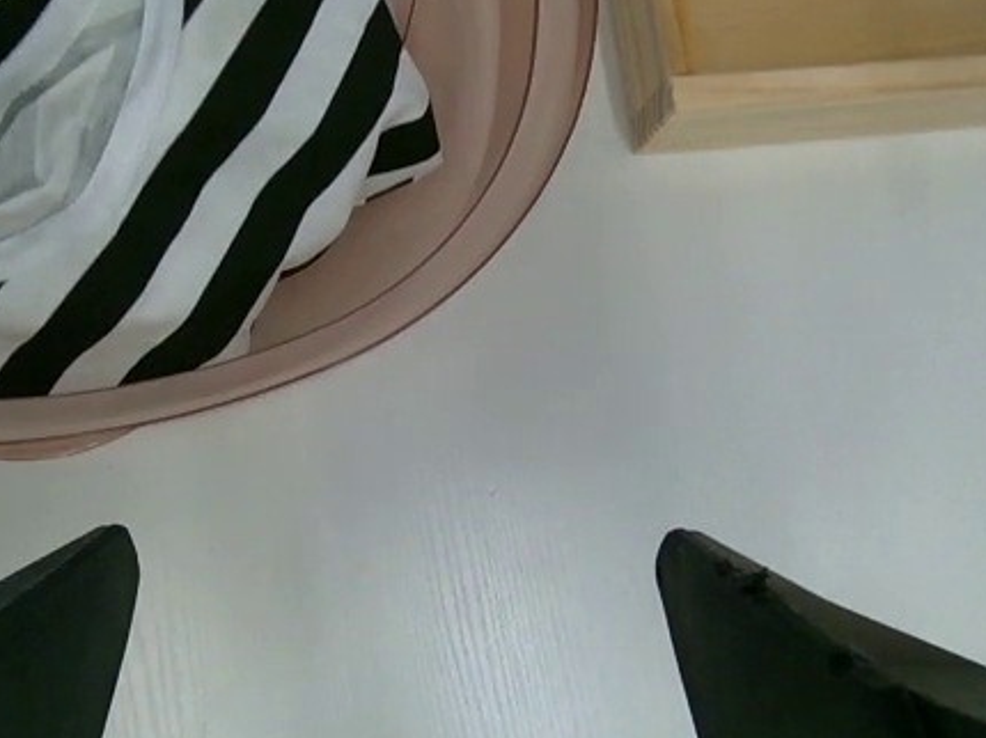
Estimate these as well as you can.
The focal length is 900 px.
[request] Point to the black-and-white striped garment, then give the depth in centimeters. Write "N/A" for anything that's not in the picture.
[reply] x=138, y=129, 29.7 cm
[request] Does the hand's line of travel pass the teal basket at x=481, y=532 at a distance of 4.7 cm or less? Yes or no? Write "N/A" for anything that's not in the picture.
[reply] N/A
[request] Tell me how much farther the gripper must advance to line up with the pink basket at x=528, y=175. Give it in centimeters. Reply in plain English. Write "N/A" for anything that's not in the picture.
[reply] 19.7 cm.
